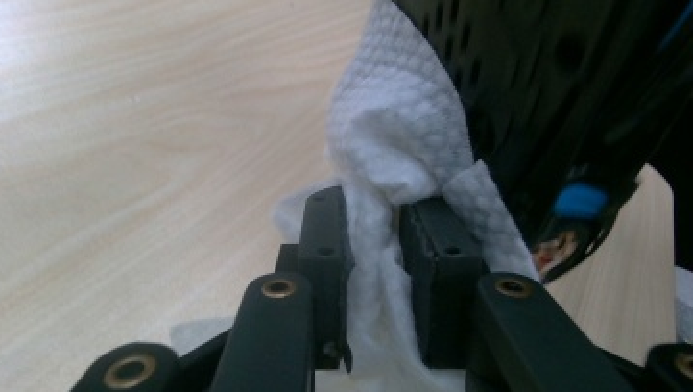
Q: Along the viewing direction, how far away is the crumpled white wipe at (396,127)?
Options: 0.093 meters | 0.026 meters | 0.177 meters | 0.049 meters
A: 0.093 meters
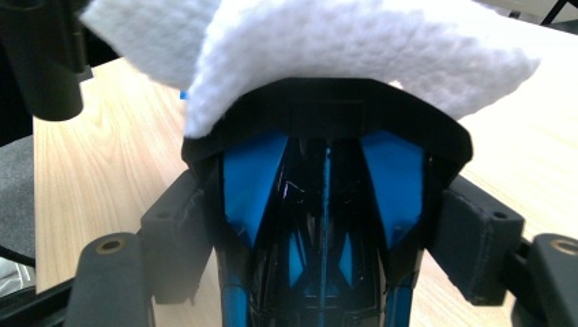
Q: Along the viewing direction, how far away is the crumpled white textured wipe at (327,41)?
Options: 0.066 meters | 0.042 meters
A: 0.066 meters
